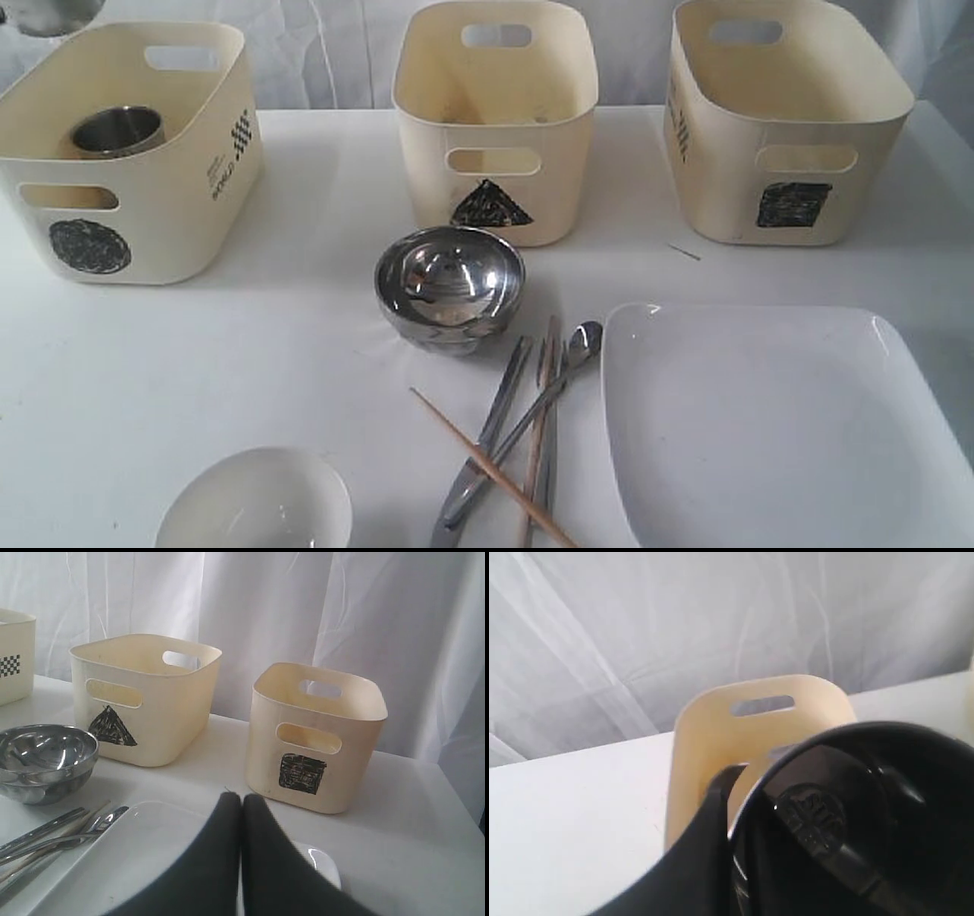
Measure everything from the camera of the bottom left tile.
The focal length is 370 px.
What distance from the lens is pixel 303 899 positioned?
0.210ft

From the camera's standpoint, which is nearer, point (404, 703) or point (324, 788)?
point (324, 788)

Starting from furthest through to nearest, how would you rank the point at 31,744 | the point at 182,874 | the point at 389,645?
the point at 389,645, the point at 31,744, the point at 182,874

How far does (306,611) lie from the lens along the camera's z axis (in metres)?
0.744

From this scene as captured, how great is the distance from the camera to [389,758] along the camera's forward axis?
27.56 inches

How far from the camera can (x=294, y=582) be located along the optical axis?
72.8 centimetres

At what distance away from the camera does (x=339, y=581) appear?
2.339ft

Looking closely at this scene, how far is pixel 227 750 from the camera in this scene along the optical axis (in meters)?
0.632

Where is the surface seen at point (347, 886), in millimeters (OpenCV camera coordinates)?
(107, 172, 383)

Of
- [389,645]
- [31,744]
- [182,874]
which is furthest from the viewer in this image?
[389,645]

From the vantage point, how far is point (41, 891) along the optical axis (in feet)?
1.071

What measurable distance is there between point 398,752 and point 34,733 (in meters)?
0.689

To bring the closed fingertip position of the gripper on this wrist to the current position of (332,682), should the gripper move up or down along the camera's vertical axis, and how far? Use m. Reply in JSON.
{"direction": "up", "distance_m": 0.095}

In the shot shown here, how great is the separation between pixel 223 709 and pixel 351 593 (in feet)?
1.179

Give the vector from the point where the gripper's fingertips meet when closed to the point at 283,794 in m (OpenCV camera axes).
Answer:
(0.056, 0.071, 0.377)

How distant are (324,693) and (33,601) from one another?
0.683 m

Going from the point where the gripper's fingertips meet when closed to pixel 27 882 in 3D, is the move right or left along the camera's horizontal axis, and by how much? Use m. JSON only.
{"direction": "left", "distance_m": 0.189}

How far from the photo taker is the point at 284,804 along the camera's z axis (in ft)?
1.658

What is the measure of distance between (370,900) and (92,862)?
0.272 metres

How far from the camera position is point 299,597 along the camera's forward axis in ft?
2.418

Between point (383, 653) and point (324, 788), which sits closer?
point (324, 788)

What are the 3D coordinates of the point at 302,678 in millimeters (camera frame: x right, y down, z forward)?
(111, -72, 681)

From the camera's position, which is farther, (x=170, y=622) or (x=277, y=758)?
(x=170, y=622)

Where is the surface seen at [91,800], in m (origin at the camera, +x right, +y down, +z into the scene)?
(-0.182, 0.101, 0.457)

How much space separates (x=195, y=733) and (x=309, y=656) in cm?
29.7

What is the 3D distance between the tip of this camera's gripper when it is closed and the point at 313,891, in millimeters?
55

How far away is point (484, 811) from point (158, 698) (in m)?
0.718
